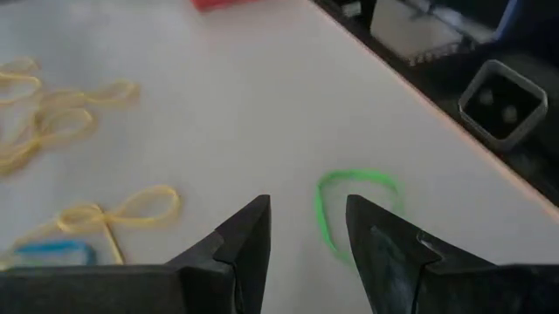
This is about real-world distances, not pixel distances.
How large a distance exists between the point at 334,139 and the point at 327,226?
0.073 meters

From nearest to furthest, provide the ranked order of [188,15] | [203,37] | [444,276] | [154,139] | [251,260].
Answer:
[444,276] → [251,260] → [154,139] → [203,37] → [188,15]

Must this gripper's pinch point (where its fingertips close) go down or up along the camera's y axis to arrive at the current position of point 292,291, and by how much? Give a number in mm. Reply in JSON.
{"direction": "down", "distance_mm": 52}

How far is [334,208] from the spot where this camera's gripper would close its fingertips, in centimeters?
7.6

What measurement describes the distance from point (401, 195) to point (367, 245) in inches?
4.46

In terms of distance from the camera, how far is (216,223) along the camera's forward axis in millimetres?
177

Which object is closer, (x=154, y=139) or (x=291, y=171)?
(x=291, y=171)

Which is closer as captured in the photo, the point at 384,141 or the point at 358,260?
the point at 358,260

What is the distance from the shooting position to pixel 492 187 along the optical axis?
0.186m

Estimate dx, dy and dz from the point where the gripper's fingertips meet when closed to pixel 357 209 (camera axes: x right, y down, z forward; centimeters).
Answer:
(1.4, -0.3, -1.8)

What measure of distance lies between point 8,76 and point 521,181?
1.504 feet

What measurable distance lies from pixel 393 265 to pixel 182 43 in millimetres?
324

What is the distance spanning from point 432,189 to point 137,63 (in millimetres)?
299

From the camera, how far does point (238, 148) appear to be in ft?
0.707

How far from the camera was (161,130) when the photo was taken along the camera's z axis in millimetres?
231

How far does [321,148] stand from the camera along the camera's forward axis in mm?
212

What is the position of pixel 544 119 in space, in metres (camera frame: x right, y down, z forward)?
(0.156, -0.024, 0.166)

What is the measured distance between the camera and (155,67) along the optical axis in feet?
0.945

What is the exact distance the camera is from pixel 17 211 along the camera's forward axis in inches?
7.41

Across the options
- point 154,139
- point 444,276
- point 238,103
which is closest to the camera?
point 444,276

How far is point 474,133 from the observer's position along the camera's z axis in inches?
8.06

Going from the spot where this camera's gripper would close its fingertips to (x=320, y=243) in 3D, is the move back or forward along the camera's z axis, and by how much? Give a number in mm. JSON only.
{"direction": "forward", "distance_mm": 57}

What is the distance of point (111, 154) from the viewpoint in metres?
0.216

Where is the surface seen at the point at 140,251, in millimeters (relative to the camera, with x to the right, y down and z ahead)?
(-85, 55, 168)

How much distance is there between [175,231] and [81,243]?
57 millimetres

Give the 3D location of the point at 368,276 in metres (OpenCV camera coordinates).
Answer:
(0.026, 0.035, 0.085)

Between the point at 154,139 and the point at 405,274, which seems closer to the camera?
the point at 405,274
